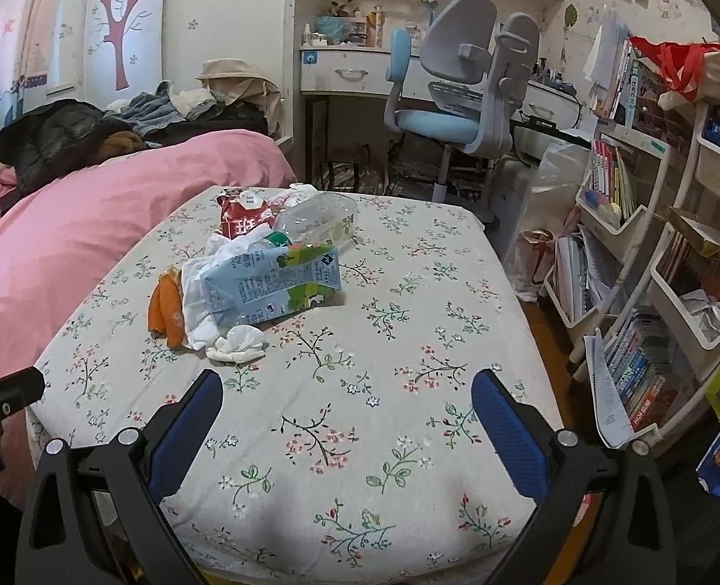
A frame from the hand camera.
How far is the point at (170, 202) from where the picture was taken in meters?
about 0.437 metres
Which has the larger distance to the camera, the point at (196, 509) or the point at (594, 392)?
the point at (594, 392)
Need to know if the point at (504, 509) is further from the camera than the point at (559, 76). True or false?
false
Which one is more distant from the lens: the point at (319, 259) or the point at (555, 161)?
the point at (555, 161)
Judging from the image, how far is the point at (504, 509) from the point at (170, 202) in meters?
about 0.590 metres
What's the straight distance from the point at (594, 392) over to the point at (319, 259) in meters?
about 0.675 metres
